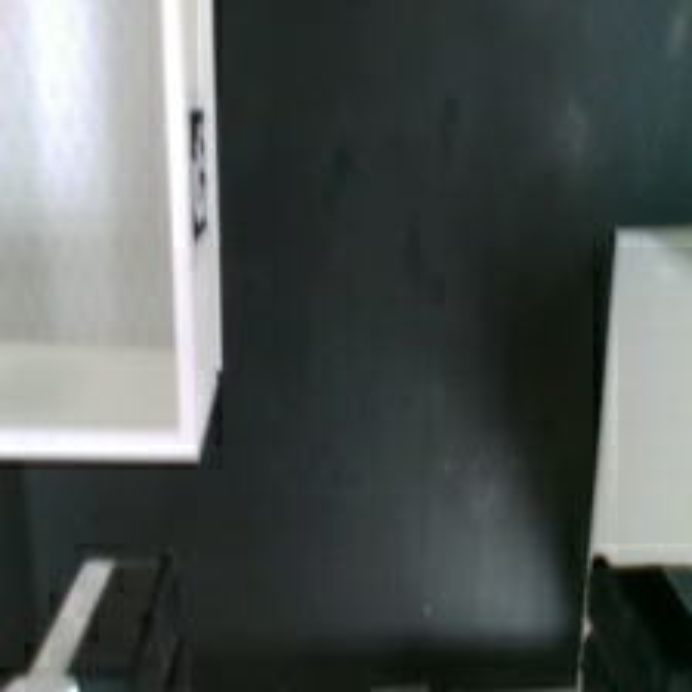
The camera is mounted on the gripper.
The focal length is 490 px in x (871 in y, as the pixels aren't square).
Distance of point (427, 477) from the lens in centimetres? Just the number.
19.3
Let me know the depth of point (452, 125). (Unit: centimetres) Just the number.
17.1
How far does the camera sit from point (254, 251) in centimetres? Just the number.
17.1
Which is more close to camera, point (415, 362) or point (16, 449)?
point (16, 449)
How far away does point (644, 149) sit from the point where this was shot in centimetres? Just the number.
17.9
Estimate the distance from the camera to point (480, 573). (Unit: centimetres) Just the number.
20.2
